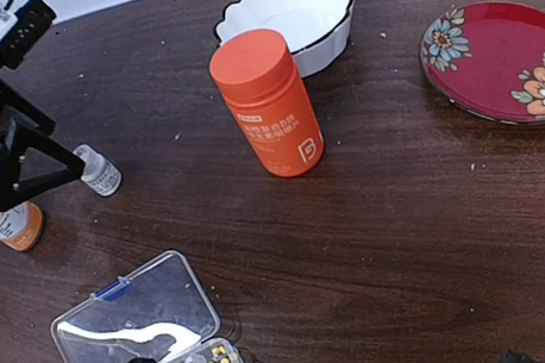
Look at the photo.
Q1. depth check: moving the bowl at (309, 8) to the bottle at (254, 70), does it go closer to the camera or farther from it? Return JSON.
A1. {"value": "closer"}

Q2. Is the bottle too wide to fit between the fingers when they open to 0.036 m? Return JSON.
A2. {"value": true}

Q3. In the image, is the bowl at (309, 8) up or down from the bottle? Return JSON.
A3. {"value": "up"}

